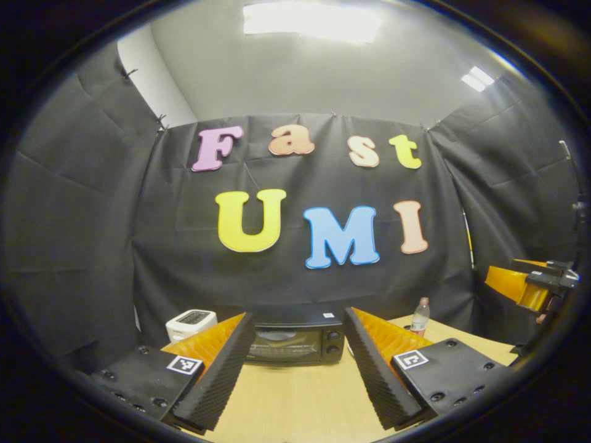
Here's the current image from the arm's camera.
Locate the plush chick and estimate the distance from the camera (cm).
I can't see the plush chick here.
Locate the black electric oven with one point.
<295, 341>
